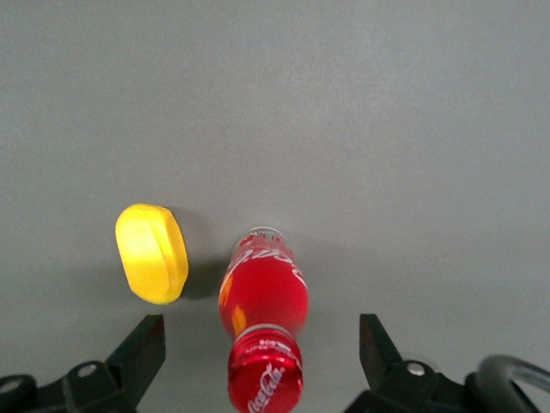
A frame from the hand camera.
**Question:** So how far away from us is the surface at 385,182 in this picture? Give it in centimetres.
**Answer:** 28.5

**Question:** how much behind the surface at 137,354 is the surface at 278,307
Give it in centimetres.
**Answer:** 3.2

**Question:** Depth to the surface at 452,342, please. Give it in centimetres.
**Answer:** 30.7

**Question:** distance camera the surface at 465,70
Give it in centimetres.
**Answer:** 27.8

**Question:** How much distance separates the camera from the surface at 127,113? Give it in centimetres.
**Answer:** 26.5

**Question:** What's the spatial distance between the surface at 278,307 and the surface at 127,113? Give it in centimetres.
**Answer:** 20.8

